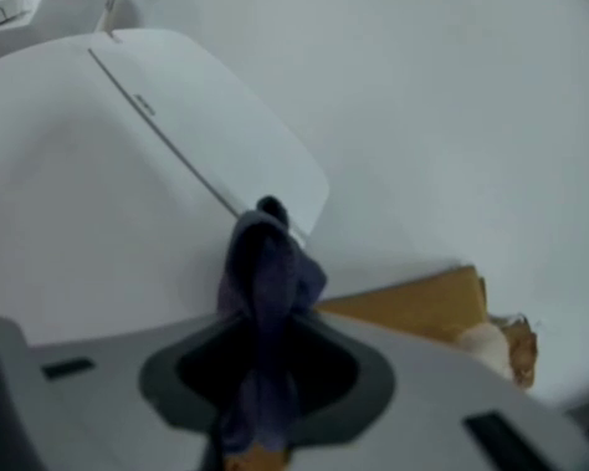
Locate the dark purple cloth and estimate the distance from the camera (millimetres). x=266, y=278, 107 mm
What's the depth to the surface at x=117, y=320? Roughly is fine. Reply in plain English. Depth: 76 mm.
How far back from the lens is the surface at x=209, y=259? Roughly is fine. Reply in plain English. Depth: 130 mm.
